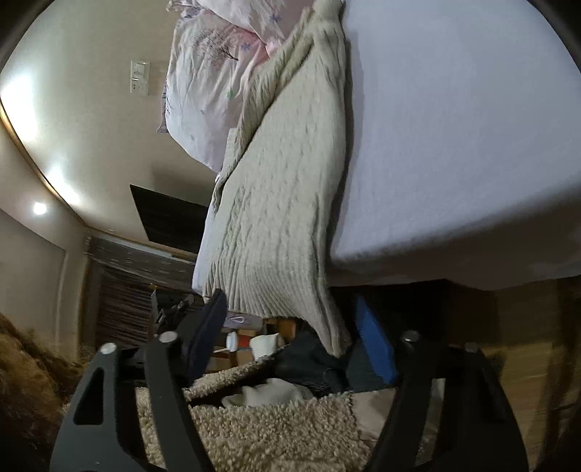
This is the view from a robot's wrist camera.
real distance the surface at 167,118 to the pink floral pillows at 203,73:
288 millimetres
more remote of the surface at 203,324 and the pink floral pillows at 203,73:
The pink floral pillows at 203,73
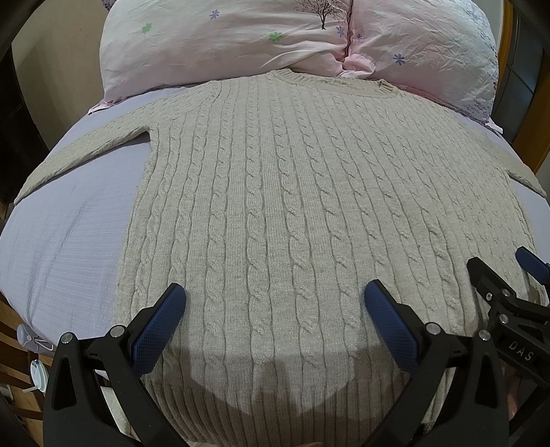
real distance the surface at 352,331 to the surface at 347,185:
97 millimetres
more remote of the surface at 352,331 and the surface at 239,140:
The surface at 239,140
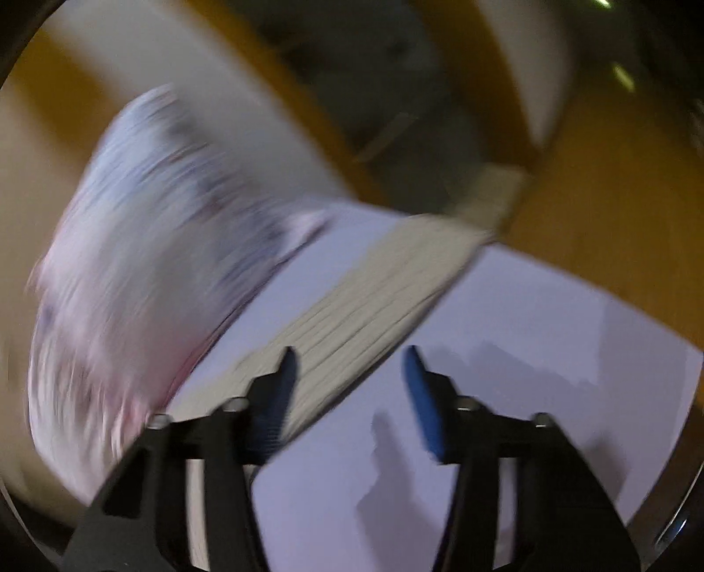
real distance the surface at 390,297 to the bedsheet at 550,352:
139 millimetres
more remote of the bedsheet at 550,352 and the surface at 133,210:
The surface at 133,210
